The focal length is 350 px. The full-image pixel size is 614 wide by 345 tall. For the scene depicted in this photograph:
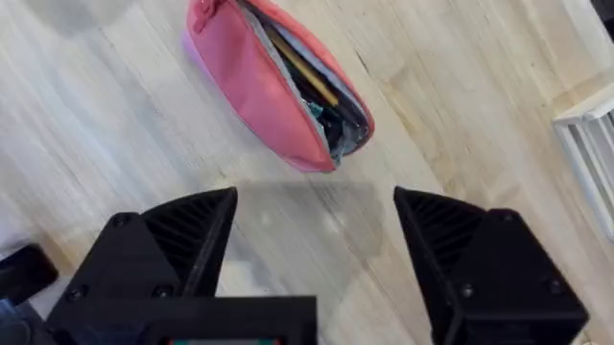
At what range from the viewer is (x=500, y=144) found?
1.473ft

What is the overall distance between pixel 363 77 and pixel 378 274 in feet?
0.786

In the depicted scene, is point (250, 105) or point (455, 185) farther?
point (455, 185)

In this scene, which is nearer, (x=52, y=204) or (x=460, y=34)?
(x=52, y=204)

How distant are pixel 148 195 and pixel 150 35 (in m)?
0.175

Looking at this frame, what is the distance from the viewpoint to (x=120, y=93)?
0.379m

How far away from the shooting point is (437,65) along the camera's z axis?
43.5 cm

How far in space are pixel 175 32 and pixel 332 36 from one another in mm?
178

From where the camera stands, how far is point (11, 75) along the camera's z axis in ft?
1.193

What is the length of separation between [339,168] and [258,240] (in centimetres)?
12.6

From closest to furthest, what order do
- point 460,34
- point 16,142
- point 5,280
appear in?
point 5,280 → point 16,142 → point 460,34

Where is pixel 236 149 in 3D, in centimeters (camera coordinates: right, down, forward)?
(-8.5, -2.0, 39.9)

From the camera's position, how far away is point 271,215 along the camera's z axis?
15.95 inches

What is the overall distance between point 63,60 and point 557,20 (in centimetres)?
59.9

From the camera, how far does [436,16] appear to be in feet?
1.427

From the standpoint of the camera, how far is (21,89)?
0.365m

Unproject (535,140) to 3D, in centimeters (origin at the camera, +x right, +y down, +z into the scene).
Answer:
(29.3, -3.6, 45.7)

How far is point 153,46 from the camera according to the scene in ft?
1.260

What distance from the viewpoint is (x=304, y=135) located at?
0.331 meters

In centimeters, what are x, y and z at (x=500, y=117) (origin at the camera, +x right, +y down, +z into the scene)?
(24.2, -6.5, 44.9)

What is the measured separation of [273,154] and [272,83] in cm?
9.8

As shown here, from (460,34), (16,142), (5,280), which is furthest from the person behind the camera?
(460,34)

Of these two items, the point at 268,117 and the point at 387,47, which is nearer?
the point at 268,117
